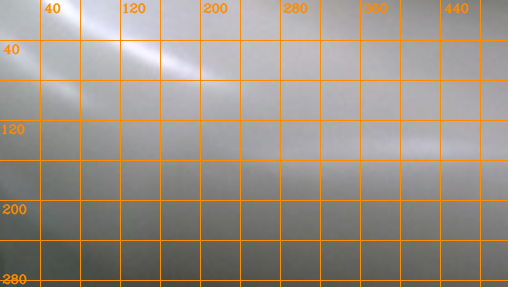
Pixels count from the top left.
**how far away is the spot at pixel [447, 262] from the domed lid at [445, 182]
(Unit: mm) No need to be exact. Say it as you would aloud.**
Six millimetres.

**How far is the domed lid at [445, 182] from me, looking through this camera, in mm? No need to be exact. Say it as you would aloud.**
Forty-two millimetres.

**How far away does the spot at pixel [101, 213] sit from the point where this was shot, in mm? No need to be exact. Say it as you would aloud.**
Forty-nine millimetres.

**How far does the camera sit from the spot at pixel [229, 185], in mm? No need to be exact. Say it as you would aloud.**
Forty-five millimetres.

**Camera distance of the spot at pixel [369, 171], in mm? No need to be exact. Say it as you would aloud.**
Forty-four millimetres.

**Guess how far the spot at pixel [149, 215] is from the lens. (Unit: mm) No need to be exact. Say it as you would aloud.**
Forty-seven millimetres.

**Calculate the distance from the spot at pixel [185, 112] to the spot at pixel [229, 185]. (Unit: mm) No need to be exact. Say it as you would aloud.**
Seven millimetres.

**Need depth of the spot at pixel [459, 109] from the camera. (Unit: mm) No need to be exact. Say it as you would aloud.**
Forty-five millimetres.

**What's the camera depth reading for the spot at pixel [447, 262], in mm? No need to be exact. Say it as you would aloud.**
Forty-two millimetres.

